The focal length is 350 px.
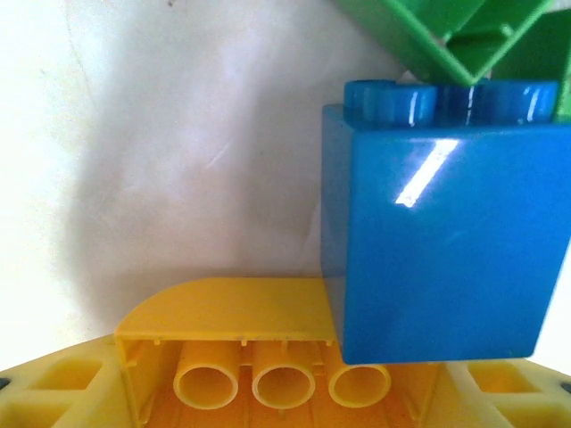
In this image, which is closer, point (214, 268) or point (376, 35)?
point (376, 35)

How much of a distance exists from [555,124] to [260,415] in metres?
0.082

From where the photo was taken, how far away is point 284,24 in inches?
2.56

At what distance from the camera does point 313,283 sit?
0.082 metres

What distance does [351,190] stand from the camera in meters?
0.046

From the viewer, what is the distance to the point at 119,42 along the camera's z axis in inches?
2.60

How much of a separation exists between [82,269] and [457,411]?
0.289 feet

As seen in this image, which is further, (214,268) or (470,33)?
(214,268)

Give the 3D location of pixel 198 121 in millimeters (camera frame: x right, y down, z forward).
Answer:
(-17, -20, 72)

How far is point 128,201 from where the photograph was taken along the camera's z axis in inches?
3.10

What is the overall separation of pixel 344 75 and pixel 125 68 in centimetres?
4.3

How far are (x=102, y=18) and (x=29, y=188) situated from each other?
40 millimetres

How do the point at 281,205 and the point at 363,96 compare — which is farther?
the point at 281,205

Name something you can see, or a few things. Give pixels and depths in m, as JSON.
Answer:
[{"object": "blue brick", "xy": [442, 242], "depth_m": 0.048}, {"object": "yellow brick", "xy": [260, 358], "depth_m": 0.073}]

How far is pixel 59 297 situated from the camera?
89 mm

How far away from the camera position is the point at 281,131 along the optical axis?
0.239 ft

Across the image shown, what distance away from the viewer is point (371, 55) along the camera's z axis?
67 mm

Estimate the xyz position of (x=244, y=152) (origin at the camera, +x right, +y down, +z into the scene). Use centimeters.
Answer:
(-0.8, -1.4, 7.5)
